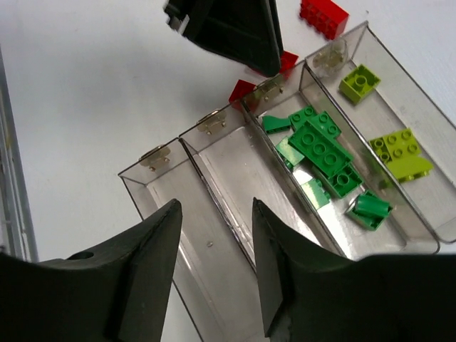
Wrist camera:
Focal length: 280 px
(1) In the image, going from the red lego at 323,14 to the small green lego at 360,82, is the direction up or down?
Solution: down
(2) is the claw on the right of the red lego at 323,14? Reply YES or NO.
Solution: NO.
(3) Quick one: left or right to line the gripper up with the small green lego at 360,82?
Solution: right
